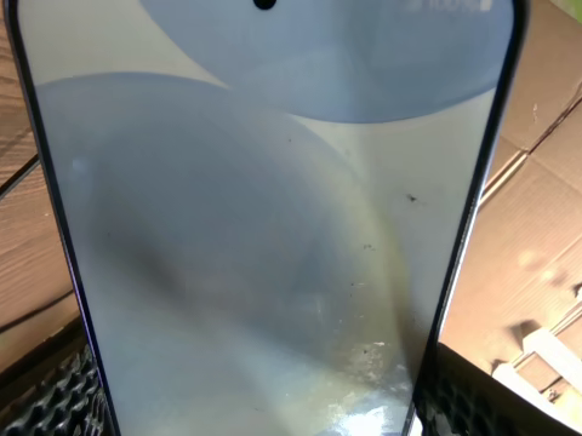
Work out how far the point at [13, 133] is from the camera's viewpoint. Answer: about 19.1 cm
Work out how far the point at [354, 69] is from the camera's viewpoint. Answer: about 6.3 cm
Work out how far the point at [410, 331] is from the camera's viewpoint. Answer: about 8.6 cm
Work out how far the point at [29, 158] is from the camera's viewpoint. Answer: about 21.4 cm
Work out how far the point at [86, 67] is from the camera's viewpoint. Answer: about 6.1 cm
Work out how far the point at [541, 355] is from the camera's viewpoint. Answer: about 88.0 cm
